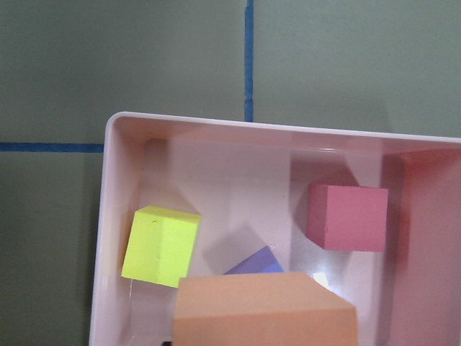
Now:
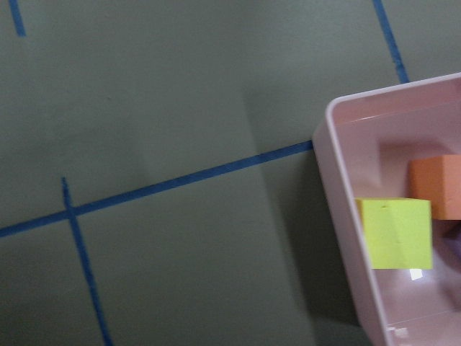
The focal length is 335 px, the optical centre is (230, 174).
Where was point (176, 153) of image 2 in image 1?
[6, 117]
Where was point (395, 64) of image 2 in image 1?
[246, 97]
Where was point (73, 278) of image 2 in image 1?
out of view
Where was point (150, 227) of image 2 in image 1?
out of view
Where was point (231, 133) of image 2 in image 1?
[66, 114]
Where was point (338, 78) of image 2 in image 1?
[186, 93]
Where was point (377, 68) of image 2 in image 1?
[225, 96]
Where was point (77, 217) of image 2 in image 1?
out of view
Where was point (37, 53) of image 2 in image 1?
out of view
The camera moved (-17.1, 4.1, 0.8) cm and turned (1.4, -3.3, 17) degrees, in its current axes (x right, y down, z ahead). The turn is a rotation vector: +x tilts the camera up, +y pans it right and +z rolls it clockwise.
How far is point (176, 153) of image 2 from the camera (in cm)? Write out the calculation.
Same point in image 1: (6, 117)
Lens distortion: small
Corrected for the turn = (6, 117) rotated by (-1.4, 3.3, -17) degrees = (28, 190)
Shift in x = 28 − 176 = -148 px
Pixels from centre = 28 − 230 = -202 px
Depth = (focal length × move right − pixels from centre × move ahead) / shift = (335 × (-17.1) − (-202) × 0.8) / (-148) = (-5728.5 − (-161.6)) / (-148) = -5566.9 / (-148) = 37.6 cm
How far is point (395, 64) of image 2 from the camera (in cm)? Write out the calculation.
Same point in image 1: (246, 97)
Lens distortion: small
Corrected for the turn = (246, 97) rotated by (-1.4, 3.3, -17) degrees = (243, 101)
Shift in x = 243 − 395 = -152 px
Pixels from centre = 243 − 230 = 13 px
Depth = (focal length × move right − pixels from centre × move ahead) / shift = (335 × (-17.1) − 13 × 0.8) / (-152) = (-5728.5 − 10.4) / (-152) = -5738.9 / (-152) = 37.8 cm
